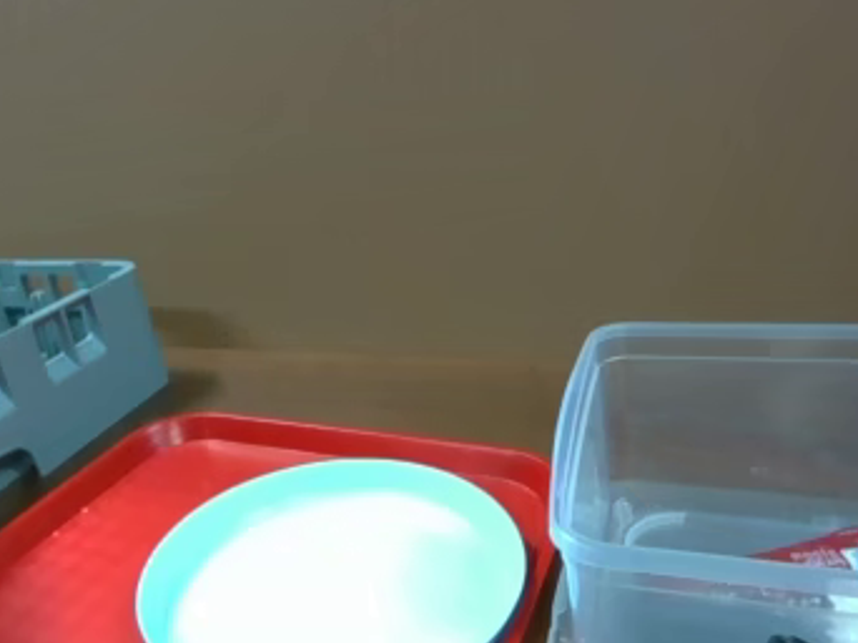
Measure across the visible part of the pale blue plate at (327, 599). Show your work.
Actual size ≈ 17.9 cm
Edge pixels: (142, 631), (524, 554)
Size in pixels = sqrt((524 - 142)^2 + (631 - 554)^2) = 390 px
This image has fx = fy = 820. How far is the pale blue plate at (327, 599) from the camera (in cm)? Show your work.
Depth = focal length * actual size / size in pixels = 820 * 17.9 / 390 = 37.6 cm
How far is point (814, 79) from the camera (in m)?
0.483
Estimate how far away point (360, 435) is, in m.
0.513
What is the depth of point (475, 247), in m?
0.601
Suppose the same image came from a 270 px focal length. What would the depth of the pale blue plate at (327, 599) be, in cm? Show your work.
Depth = focal length * actual size / size in pixels = 270 * 17.9 / 390 = 12.4 cm
